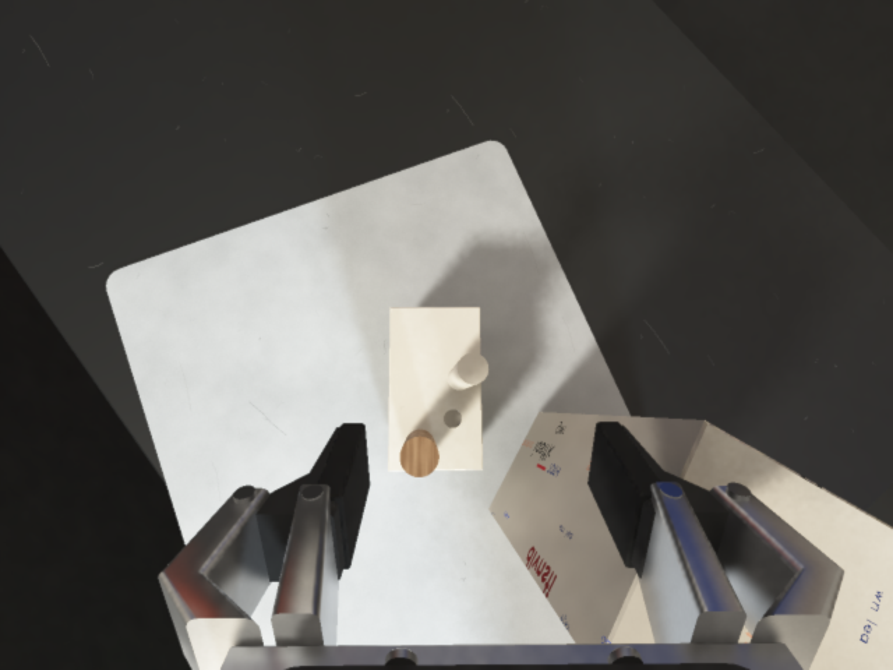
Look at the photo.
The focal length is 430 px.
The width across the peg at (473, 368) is 1.2 centimetres.
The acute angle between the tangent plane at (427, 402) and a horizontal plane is 0 deg.
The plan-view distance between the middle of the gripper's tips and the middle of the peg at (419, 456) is 1.9 centimetres.
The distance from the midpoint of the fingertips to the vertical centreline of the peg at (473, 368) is 2.9 centimetres.
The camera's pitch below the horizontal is 80 deg.
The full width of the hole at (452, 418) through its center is 0.9 centimetres.
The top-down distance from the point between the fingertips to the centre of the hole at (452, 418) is 0.8 centimetres.
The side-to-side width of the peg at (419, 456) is 1.6 centimetres.
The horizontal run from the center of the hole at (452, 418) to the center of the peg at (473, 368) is 2.1 centimetres.
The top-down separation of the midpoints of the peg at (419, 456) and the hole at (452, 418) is 2.1 centimetres.
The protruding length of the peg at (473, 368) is 6.1 centimetres.
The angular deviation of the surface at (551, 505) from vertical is 0 deg.
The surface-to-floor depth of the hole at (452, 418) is 0.5 centimetres.
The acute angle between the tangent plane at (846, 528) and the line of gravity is 90 deg.
